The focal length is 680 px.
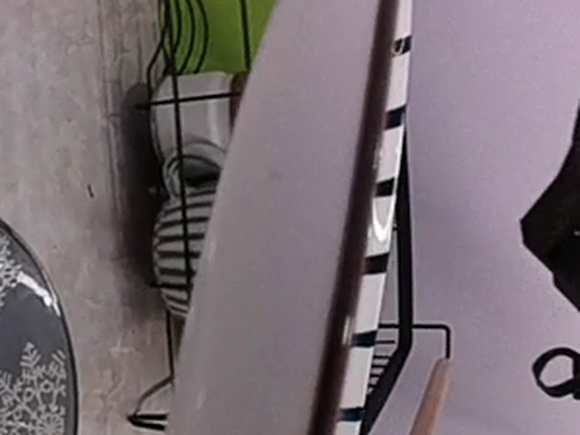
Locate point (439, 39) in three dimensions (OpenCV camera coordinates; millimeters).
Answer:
(179, -208, 775)

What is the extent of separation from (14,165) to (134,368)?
179 millimetres

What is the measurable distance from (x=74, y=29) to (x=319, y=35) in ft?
1.233

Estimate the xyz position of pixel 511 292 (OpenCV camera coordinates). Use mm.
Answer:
(267, 85, 792)

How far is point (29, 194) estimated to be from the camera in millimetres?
361

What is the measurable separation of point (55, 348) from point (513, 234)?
0.587 m

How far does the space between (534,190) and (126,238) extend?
50.6 cm

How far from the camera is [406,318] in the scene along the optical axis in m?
0.678

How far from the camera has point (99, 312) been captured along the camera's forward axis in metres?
0.423

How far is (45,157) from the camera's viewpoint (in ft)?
1.239

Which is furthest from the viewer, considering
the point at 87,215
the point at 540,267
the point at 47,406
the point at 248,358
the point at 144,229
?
the point at 540,267

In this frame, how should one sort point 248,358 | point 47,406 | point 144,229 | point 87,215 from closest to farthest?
point 248,358 < point 47,406 < point 87,215 < point 144,229

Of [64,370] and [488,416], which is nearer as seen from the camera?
[64,370]

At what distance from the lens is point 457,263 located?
0.806 metres

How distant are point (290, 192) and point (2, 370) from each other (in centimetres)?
29.9

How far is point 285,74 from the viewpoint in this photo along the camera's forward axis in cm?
7.3

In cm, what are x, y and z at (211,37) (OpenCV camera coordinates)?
(-5.6, -13.5, 50.0)

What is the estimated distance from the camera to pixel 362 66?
7.1 centimetres

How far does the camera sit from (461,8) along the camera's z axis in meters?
0.761

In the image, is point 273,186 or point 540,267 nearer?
point 273,186

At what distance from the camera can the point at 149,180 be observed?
49.2 centimetres

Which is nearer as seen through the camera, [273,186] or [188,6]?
[273,186]

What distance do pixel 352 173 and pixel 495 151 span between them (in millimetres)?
750
